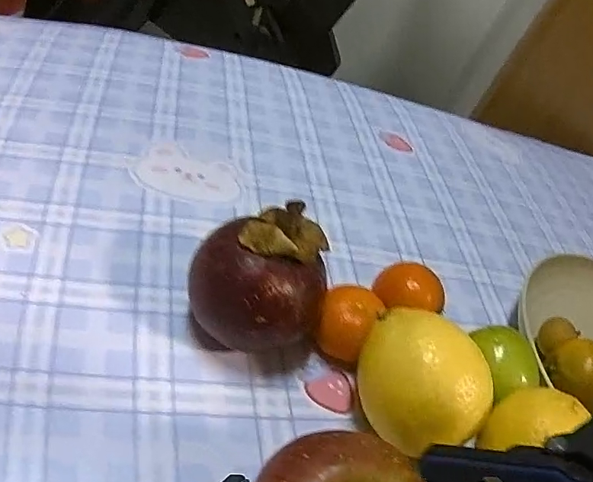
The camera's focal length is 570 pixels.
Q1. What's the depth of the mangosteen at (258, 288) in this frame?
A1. About 21.2 centimetres.

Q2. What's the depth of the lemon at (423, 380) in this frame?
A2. About 20.2 centimetres.

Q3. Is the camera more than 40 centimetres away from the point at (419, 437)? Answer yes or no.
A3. No.

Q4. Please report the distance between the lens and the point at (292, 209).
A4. About 22.9 centimetres.

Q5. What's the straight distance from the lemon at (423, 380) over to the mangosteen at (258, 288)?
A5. About 7.1 centimetres.

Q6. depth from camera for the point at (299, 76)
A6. About 47.0 centimetres.

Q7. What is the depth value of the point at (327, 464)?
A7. About 15.6 centimetres.

